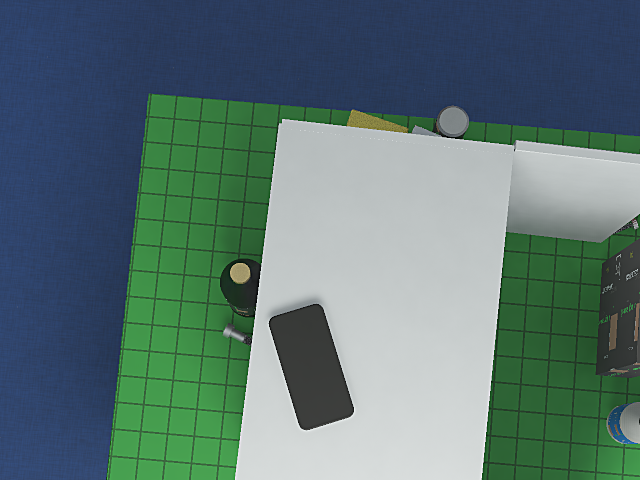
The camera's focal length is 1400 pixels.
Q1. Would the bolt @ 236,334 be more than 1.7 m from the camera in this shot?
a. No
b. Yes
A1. b

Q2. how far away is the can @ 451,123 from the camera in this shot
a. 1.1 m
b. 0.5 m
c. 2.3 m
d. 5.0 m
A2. c

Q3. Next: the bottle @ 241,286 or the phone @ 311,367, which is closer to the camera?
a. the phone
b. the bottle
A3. a

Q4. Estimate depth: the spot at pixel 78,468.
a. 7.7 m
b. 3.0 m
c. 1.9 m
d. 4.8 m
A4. b

